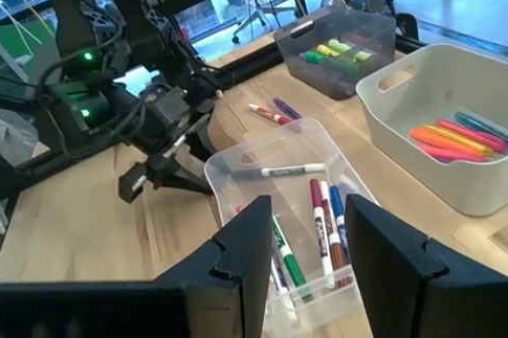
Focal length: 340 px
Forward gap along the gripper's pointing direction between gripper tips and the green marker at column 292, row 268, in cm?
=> About 17.6cm, forward only.
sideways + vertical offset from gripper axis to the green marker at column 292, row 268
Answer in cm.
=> It's 0.1cm right and 17.2cm down.
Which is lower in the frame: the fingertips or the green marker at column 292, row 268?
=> In the frame, the green marker at column 292, row 268 appears lower than the fingertips.
